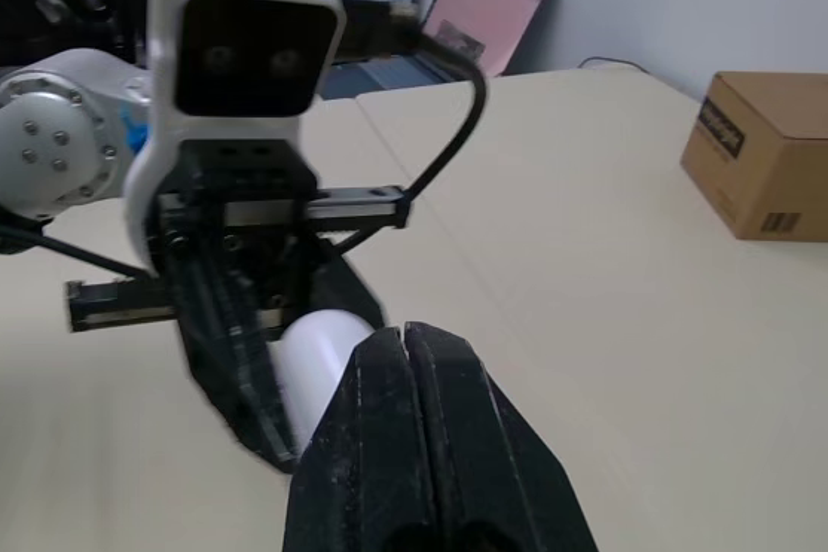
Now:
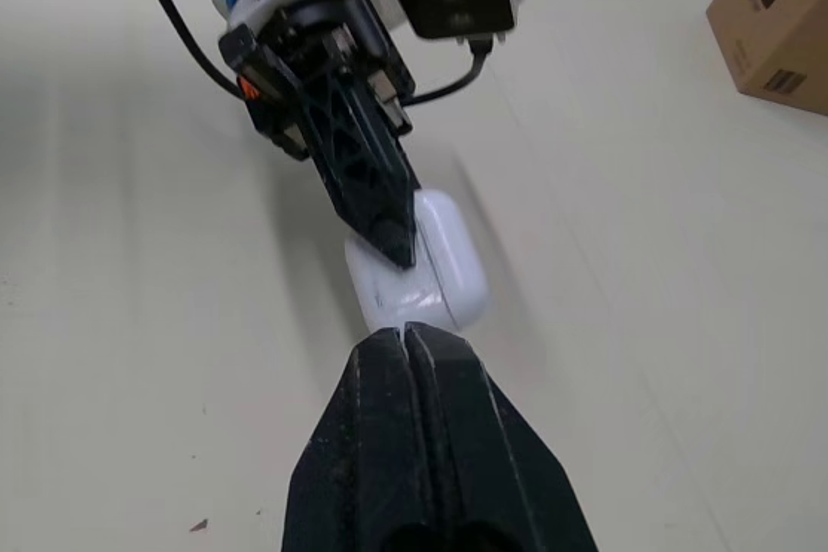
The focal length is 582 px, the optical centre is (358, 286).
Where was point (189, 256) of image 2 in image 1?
out of view
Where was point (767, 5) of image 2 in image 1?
[735, 155]
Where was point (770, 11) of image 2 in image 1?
[739, 161]
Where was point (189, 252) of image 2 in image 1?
[186, 551]
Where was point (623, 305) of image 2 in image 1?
[666, 523]
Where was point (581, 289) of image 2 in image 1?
[614, 511]
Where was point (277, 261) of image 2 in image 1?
[277, 544]
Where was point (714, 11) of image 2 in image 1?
[687, 161]
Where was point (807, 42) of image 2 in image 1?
[786, 184]
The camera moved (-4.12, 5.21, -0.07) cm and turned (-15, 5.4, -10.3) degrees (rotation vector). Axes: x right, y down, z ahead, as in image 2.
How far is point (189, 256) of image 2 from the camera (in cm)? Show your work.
In image 1: out of view, so can't triangulate
Depth by eye ≈ 29.4 cm
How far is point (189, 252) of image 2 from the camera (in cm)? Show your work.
In image 1: (186, 551)
Lens distortion: small
Corrected for the turn = (186, 551) rotated by (15, -5.4, 10.3) degrees = (109, 352)
Parallax in y = 352 - 252 = 100 px
Pixels from centre = 352 - 286 = 66 px
Depth = (focal length × move down - pixels from centre × move ahead) / parallax = (582 × 5.21 - 66 × (-0.07)) / 100 = (3032.22 - (-4.62)) / 100 = 3036.84 / 100 = 30.4 cm
